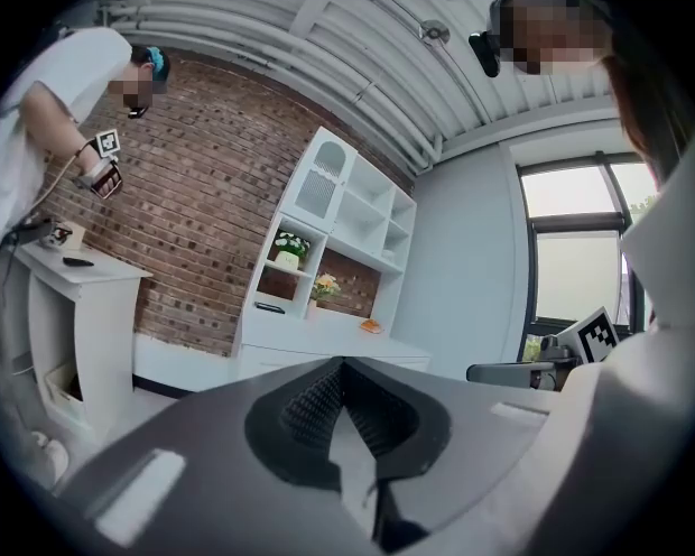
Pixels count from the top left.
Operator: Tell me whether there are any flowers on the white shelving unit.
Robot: Yes, there are flowers on the white shelving unit.
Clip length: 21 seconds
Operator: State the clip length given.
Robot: 21 seconds
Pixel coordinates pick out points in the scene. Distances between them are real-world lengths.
Operator: If I drew a straight line from the spot at [445, 307] to the spot at [307, 336], how long would it be?
Robot: Somewhere around 3.7 ft.
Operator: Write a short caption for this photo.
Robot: Gripper's view of a room with two people
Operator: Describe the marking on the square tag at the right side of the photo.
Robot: A black-and-white blocky marker pattern
Operator: Which one's nearer, the desk near [320, 349] or the spot at [372, 290]?
Robot: The desk near [320, 349].
Operator: What's the as-the-crow-flies distance from the spot at [437, 137] to the desk near [320, 349]?
Robot: Estimated: 7.7 ft.
